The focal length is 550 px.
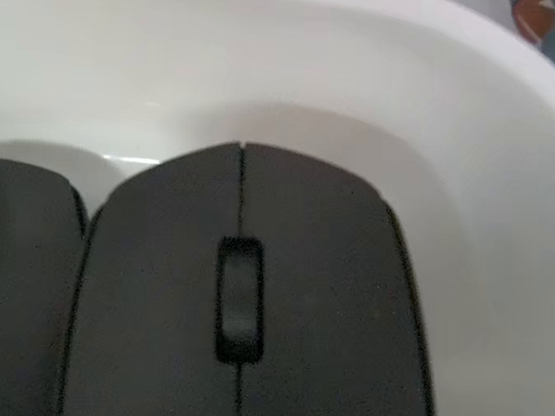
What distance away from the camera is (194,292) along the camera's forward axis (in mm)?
84

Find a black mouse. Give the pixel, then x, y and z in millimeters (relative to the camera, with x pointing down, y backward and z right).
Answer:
[243,346], at (19, -82, -5)

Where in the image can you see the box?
(527,176)

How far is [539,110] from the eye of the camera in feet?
0.33

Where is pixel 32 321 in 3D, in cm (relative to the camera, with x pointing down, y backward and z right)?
(2.1, -11.0, -5.0)

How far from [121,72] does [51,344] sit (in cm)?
5.6

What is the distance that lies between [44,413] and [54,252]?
31 millimetres

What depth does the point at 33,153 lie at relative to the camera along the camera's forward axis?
0.14 metres

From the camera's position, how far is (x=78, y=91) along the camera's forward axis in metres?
0.13

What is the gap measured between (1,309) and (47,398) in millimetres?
19

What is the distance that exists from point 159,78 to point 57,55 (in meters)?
0.02

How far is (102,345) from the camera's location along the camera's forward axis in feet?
0.27

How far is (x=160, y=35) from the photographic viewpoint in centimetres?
10.9

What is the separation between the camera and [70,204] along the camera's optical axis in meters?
0.12

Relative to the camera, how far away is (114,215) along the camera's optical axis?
0.296 ft

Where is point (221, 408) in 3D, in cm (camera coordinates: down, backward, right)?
(2.6, -7.8, -0.8)
